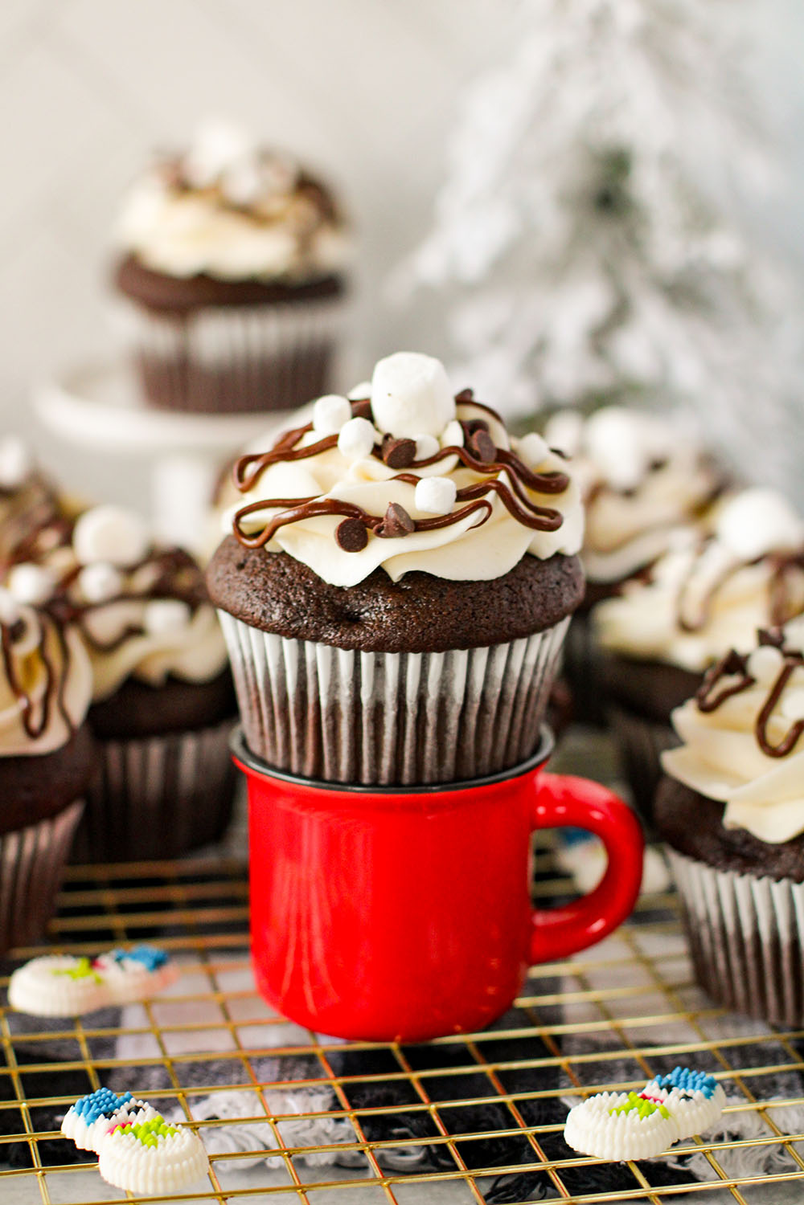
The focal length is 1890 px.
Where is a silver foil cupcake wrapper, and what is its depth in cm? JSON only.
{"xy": [390, 705], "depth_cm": 36.3}
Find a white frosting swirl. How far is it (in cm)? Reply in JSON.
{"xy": [416, 546], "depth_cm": 35.1}
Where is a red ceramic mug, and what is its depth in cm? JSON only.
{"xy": [417, 893], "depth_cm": 37.6}
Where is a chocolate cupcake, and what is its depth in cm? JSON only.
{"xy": [399, 583], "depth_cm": 35.6}
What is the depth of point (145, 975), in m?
0.409
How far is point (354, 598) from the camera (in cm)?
35.6
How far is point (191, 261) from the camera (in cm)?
56.8
